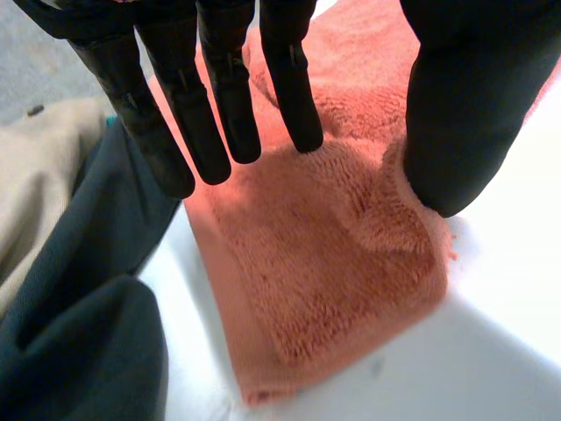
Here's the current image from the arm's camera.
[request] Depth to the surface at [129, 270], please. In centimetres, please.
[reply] 18.5 centimetres or so.
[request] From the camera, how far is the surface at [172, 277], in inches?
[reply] Roughly 6.7 inches from the viewpoint.
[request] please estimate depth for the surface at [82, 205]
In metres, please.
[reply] Estimated at 0.164 metres.
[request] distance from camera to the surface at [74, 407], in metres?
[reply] The depth is 0.122 metres.
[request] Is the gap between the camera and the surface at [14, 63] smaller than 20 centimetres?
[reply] No
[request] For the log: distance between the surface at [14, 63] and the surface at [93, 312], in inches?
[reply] 20.9 inches or so.
